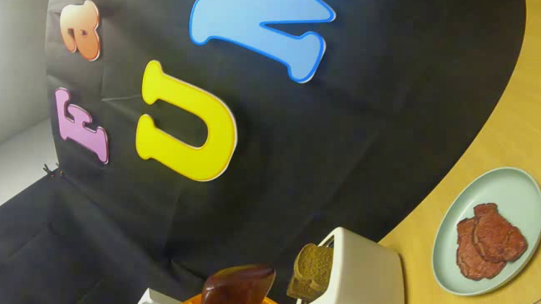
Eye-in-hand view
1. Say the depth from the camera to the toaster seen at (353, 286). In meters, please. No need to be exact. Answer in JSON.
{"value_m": 0.34}
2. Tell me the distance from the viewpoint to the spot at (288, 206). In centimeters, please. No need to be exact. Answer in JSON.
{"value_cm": 64}
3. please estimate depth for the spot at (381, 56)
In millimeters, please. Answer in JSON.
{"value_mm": 417}
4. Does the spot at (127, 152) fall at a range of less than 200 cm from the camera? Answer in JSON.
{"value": true}
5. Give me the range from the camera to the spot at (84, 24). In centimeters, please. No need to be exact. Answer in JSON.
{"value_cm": 57}
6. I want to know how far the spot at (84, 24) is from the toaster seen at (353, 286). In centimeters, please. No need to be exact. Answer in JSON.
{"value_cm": 98}
